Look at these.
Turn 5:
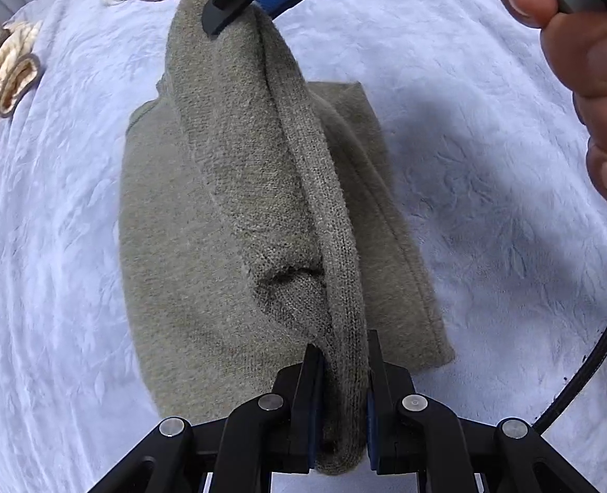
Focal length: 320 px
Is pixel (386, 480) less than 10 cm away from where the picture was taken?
no
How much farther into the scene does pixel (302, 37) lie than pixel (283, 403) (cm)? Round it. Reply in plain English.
About 22 cm.
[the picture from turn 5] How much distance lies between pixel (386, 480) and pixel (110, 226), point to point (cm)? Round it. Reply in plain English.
roughly 35 cm
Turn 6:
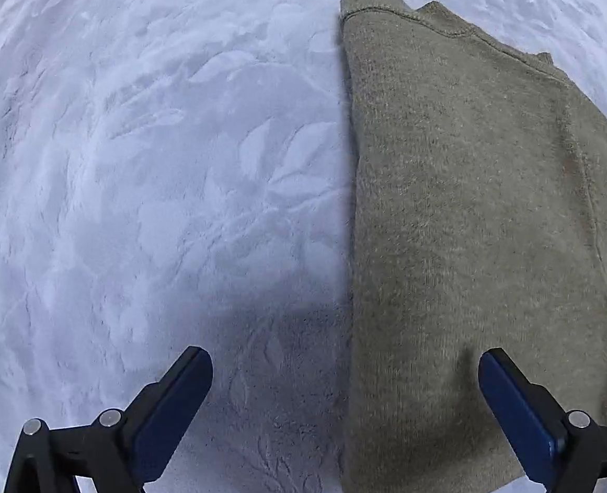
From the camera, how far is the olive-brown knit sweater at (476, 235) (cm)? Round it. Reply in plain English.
Around 14 cm.
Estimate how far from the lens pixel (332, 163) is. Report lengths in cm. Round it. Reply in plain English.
I'd estimate 19 cm.
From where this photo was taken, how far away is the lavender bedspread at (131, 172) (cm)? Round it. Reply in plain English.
The camera is 18 cm from the lavender bedspread at (131, 172).
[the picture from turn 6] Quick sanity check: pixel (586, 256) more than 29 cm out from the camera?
no
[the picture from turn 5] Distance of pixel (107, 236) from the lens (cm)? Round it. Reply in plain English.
30 cm, roughly.
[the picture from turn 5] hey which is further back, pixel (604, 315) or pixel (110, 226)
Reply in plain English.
Pixel (110, 226), by depth.
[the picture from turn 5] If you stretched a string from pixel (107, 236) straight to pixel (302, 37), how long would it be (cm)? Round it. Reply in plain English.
They're about 30 cm apart.
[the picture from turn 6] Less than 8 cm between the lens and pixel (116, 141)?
no
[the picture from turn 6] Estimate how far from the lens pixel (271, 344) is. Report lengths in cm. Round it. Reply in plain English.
That's 17 cm.
